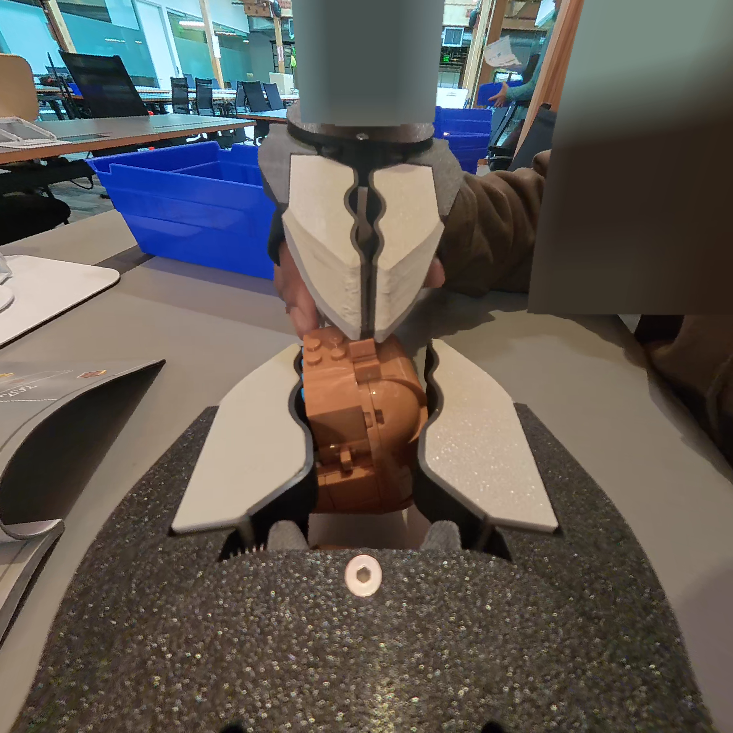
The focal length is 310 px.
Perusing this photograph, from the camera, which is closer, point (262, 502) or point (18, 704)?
point (262, 502)

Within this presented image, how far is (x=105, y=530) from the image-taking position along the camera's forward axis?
2.35 inches

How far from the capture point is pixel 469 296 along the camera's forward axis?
354 mm

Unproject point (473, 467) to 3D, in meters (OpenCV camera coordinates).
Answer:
(0.025, 0.024, 0.072)

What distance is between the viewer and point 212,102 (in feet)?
14.300

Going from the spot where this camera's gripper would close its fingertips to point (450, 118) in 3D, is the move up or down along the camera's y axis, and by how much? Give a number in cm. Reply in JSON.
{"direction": "up", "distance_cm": 61.5}

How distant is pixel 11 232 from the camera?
4.817 ft

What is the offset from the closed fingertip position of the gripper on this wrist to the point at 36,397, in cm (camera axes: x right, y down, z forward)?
(-17.3, 2.6, 1.8)

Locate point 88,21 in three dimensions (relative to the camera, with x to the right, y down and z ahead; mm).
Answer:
(-4177, -5182, 4625)

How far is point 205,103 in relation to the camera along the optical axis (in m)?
4.347

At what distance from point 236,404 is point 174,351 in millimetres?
213

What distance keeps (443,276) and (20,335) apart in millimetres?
353

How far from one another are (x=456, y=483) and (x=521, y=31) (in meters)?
7.490

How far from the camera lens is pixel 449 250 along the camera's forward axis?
0.868 feet

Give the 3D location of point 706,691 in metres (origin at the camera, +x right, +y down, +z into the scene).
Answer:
(0.139, 0.133, 0.125)

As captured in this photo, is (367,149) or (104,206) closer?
(367,149)

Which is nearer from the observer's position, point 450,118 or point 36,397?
point 36,397

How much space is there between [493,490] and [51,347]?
0.348 meters

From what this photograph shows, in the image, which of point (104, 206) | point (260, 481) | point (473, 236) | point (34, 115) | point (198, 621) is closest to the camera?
point (198, 621)

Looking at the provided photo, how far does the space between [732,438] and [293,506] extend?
30.4cm

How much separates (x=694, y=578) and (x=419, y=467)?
194 millimetres

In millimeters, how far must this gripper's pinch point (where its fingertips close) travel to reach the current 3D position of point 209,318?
221

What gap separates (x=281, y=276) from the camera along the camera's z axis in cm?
17.1

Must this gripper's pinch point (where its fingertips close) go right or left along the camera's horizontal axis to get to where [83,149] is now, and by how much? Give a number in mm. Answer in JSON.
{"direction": "left", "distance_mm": 1274}

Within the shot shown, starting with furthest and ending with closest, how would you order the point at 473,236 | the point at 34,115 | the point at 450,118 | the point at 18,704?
the point at 34,115 → the point at 450,118 → the point at 473,236 → the point at 18,704

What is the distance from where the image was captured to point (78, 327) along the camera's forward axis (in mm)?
277

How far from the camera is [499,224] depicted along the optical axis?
0.888ft
